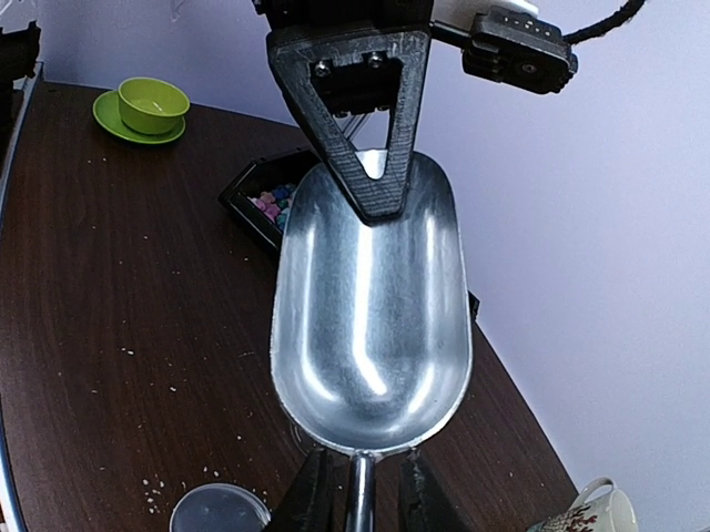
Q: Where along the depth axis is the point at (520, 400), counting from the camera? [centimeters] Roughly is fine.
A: The depth is 60 centimeters.
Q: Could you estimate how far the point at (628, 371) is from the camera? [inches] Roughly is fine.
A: 20 inches.
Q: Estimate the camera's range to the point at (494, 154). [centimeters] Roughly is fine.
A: I'd say 68 centimeters.
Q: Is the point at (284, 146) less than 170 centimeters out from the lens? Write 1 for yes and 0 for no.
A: 1
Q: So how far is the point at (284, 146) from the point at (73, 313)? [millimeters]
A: 509 millimeters
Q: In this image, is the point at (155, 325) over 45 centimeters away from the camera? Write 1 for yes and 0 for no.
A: 0
